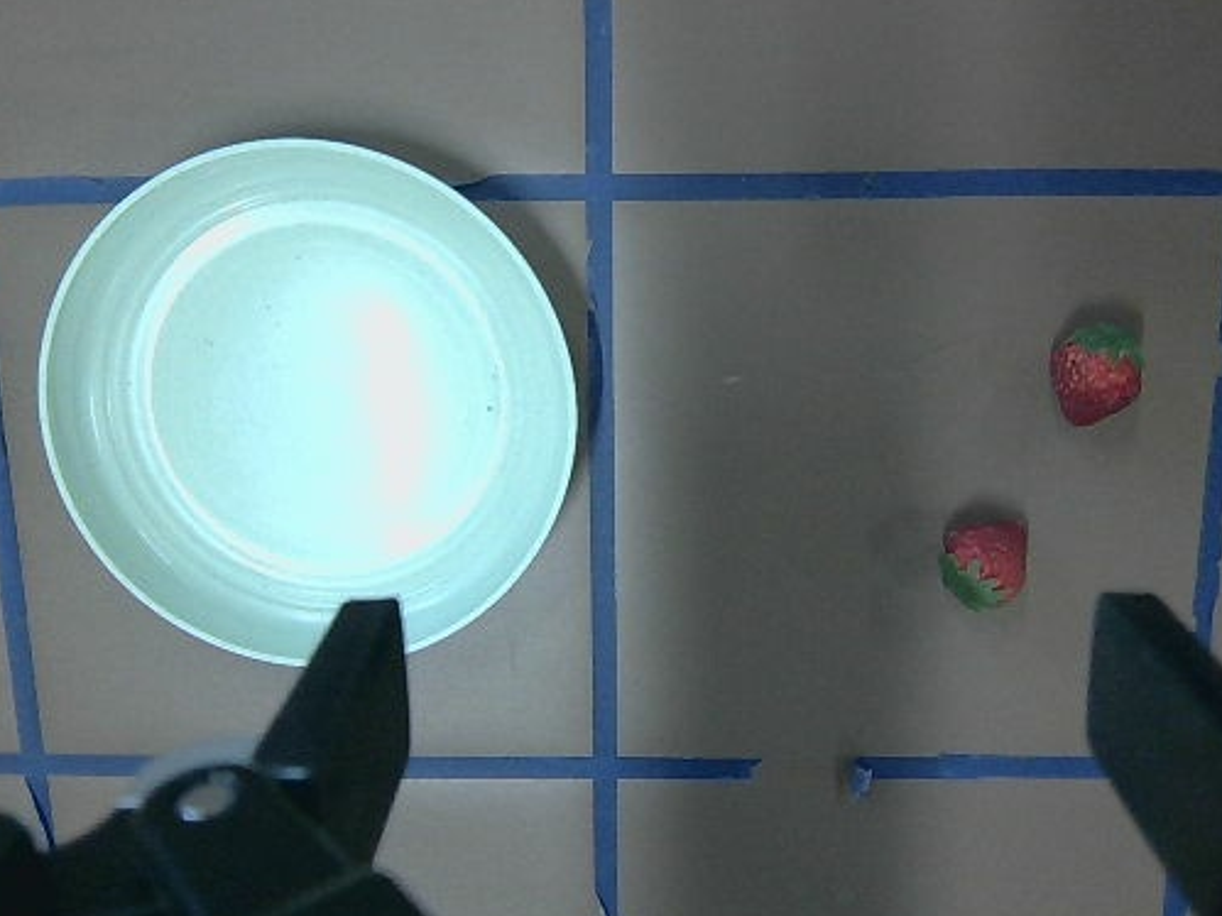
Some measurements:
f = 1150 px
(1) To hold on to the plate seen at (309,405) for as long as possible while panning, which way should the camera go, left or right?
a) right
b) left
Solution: b
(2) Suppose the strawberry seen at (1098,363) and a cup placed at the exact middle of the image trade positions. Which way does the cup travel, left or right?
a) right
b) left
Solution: a
